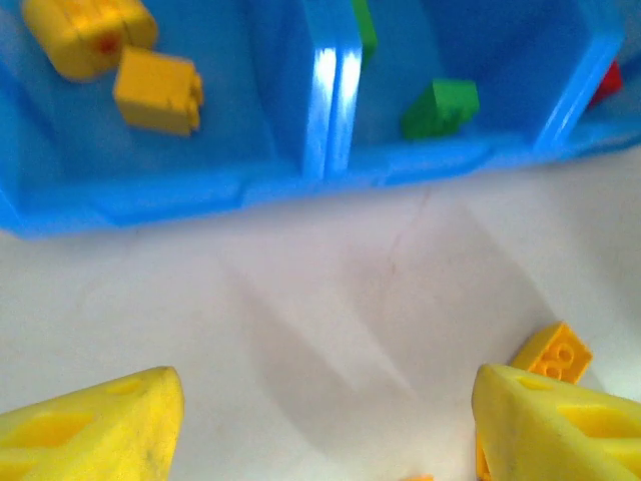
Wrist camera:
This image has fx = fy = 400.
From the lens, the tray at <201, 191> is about 19.4 cm away.
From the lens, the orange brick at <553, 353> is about 26.0 cm away.
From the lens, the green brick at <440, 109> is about 24.7 cm away.
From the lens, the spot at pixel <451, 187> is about 29.3 cm away.
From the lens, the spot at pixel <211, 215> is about 24.5 cm away.
